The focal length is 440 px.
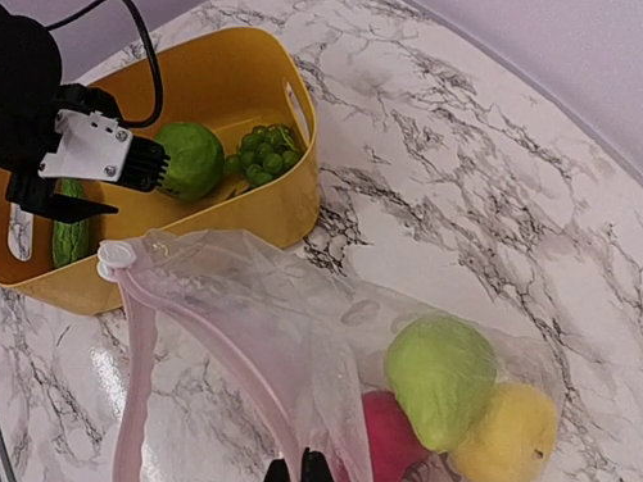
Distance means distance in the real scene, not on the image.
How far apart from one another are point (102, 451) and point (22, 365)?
14.1 centimetres

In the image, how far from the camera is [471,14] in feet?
1.651

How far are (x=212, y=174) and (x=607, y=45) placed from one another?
42.0cm

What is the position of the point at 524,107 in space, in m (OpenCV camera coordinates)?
(0.229, -0.150, 0.447)

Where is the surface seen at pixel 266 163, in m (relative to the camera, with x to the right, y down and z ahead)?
(-0.051, -0.072, 0.405)

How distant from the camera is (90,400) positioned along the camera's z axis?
355 mm

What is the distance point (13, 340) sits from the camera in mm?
395

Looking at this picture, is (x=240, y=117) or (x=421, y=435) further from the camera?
(x=240, y=117)

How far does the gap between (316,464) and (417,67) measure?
1.625 feet

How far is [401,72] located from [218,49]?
0.696 feet

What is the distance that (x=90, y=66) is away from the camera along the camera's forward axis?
2.128 ft

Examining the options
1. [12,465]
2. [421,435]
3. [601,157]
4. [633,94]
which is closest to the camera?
[421,435]

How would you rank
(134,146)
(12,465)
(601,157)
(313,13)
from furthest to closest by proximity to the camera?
(313,13) > (601,157) > (12,465) > (134,146)

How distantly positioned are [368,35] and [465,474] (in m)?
0.505

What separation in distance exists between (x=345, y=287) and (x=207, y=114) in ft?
0.826

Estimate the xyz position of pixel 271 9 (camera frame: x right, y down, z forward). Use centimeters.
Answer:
(-6.8, -34.4, 59.2)

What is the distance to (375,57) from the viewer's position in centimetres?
50.9

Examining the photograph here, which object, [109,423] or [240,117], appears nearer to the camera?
[109,423]

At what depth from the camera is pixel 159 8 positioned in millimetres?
661

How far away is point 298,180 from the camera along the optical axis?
0.324 m

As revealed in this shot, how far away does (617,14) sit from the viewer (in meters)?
0.324

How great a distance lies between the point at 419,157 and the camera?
17.01 inches
